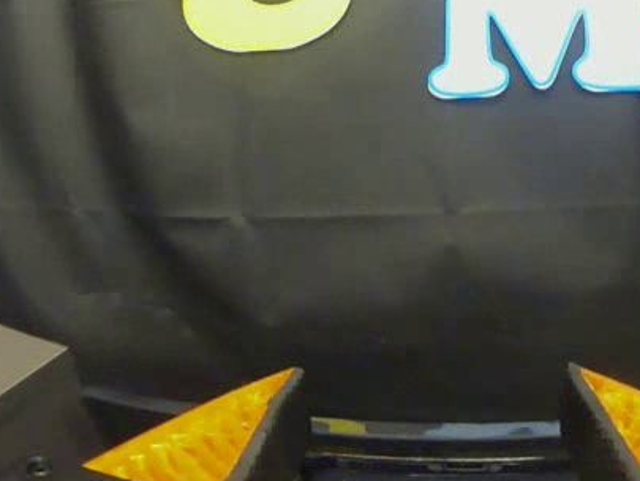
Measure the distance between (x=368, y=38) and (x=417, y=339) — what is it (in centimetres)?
50.9

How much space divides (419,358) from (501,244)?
0.238 metres

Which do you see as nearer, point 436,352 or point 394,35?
point 394,35

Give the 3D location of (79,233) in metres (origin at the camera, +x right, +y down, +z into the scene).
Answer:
(-0.424, -0.001, 0.842)

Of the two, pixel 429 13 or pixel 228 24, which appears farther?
pixel 228 24

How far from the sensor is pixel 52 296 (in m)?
0.866

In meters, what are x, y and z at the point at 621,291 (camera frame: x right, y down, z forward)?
(0.429, 0.099, 0.658)

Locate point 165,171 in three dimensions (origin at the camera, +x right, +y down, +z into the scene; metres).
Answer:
(-0.249, -0.115, 0.791)

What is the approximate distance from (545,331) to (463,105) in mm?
396

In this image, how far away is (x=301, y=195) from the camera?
0.748 meters

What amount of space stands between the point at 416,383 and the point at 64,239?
0.653 metres

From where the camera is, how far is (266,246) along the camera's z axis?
2.555 ft

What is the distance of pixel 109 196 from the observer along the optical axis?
823 mm

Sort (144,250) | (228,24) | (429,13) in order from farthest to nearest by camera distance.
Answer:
(144,250), (228,24), (429,13)

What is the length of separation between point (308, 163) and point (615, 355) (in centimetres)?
57.2

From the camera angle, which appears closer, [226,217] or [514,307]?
[514,307]

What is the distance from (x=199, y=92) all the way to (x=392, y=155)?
1.052ft

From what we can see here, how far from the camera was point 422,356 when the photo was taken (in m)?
0.760

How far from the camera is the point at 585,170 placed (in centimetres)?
63.0

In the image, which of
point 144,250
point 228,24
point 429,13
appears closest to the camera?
point 429,13

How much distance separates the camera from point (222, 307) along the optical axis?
0.829m

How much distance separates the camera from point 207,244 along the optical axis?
0.802 m

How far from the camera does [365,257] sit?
0.741 metres
